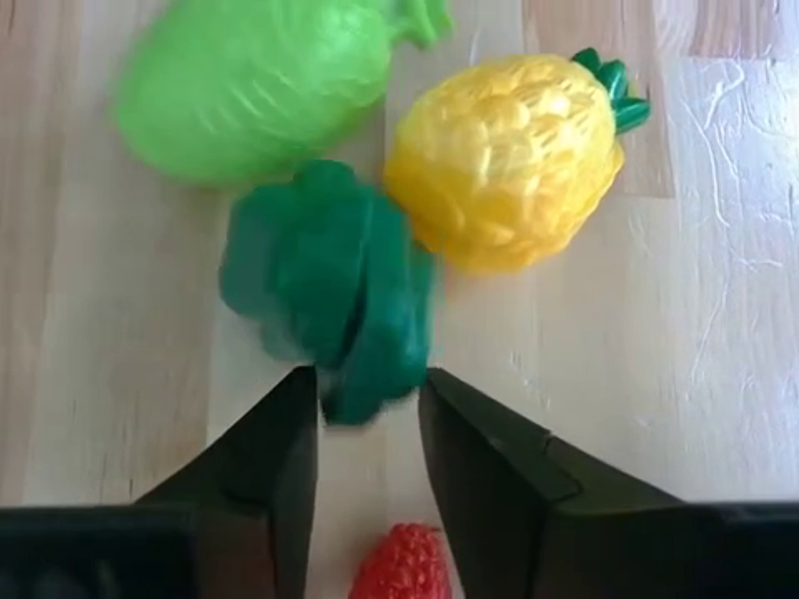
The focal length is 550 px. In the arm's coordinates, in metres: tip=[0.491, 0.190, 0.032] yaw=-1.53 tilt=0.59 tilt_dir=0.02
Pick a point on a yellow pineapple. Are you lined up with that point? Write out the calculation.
Yellow pineapple: pixel (508, 157)
Where the gripper would land: (366, 397)
Error right in the picture ≈ 0.027 m
Error up in the picture ≈ 0.048 m
Picture right, in the arm's axes = (cos(yaw), sin(yaw)) = (cos(-1.53), sin(-1.53)) = (0.041, -0.999)
Picture up, in the arm's axes = (-sin(yaw), cos(yaw)) = (0.999, 0.041)
Move = error right × picture right + error up × picture up = 0.027 × (0.041, -0.999) + 0.048 × (0.999, 0.041) = (0.049, -0.025) m
New position = tip + move = (0.491, 0.190) + (0.049, -0.025) = (0.540, 0.165) m
Distance to move = √(0.049² + (-0.025)²) = 0.055 m
Lined up (within 0.02 m)? 0.055 ≥ 0.02, so no
